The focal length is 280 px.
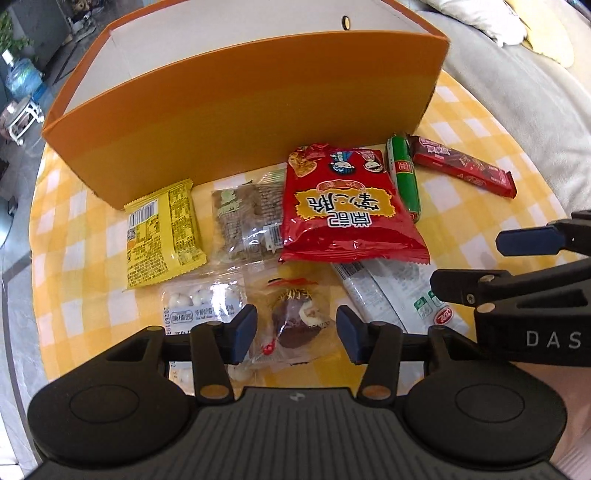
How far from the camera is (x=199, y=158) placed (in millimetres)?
193

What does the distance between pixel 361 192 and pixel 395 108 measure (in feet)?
0.289

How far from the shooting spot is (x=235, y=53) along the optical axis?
0.406ft

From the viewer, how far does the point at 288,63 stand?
139 mm

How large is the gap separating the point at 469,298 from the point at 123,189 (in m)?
0.252

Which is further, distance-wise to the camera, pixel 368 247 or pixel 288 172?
pixel 288 172

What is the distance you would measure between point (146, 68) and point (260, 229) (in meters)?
0.301

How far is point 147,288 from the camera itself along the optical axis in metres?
0.187

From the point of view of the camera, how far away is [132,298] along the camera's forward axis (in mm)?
185

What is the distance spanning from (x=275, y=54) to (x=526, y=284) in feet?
0.550

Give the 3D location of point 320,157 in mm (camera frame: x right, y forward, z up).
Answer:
(18, 204, 69)

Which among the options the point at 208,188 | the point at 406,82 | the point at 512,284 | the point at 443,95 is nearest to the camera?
the point at 512,284

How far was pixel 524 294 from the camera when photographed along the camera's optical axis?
0.074m

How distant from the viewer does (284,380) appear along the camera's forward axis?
16.3 centimetres

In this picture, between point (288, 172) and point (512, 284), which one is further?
point (288, 172)

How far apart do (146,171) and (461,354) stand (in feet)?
0.742

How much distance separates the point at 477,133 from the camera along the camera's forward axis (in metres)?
0.247

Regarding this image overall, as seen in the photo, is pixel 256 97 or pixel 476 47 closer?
pixel 256 97

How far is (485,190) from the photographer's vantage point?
0.216m

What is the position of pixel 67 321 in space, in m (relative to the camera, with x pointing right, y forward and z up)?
(-0.202, 0.173, -0.065)

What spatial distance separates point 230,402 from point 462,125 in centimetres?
33.1

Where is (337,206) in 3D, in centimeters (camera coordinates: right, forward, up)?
(2.5, 16.8, 2.5)

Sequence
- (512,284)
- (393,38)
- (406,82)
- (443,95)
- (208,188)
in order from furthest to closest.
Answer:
(443,95), (208,188), (406,82), (393,38), (512,284)
